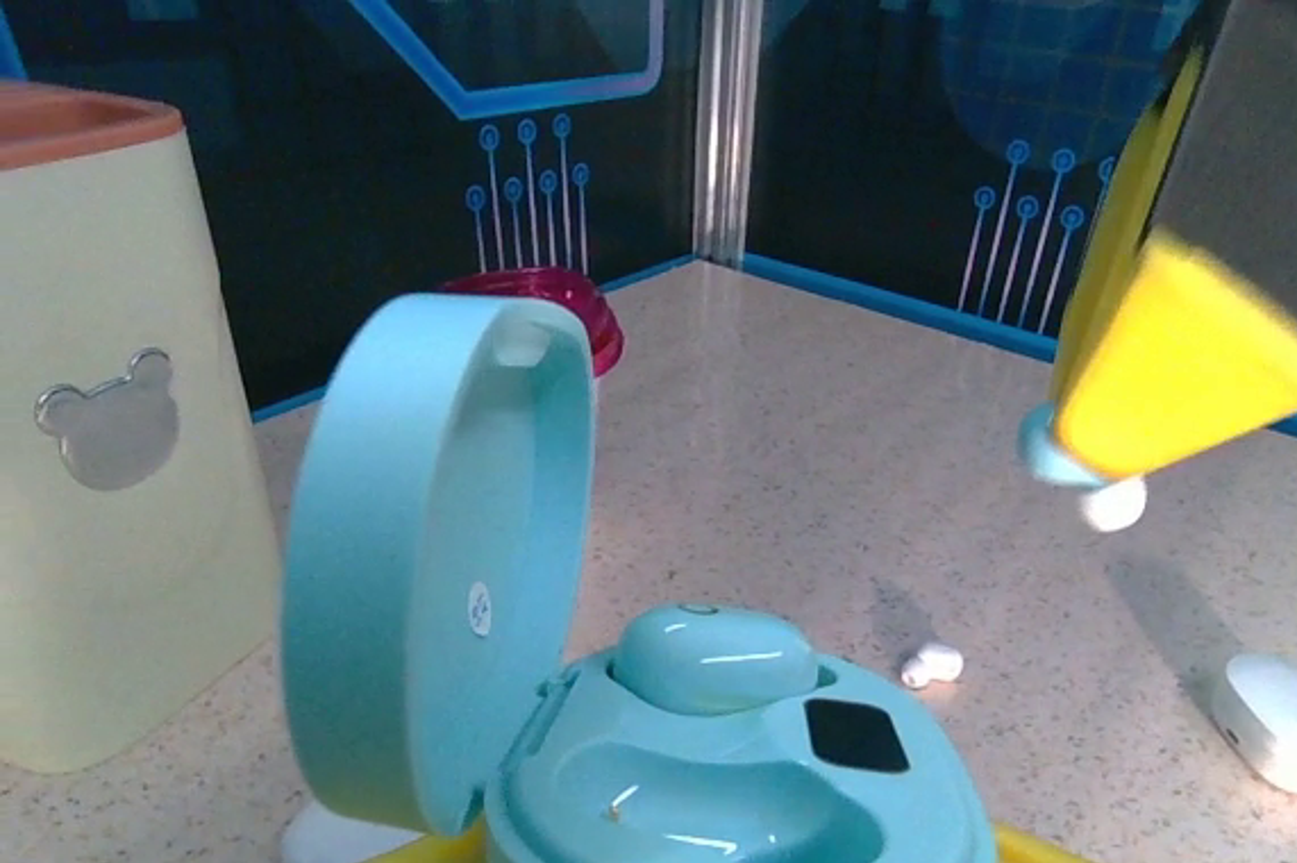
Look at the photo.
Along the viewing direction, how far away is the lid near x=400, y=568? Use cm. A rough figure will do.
5 cm
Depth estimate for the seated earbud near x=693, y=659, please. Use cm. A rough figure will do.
8 cm
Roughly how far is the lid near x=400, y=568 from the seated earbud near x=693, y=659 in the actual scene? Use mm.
36 mm
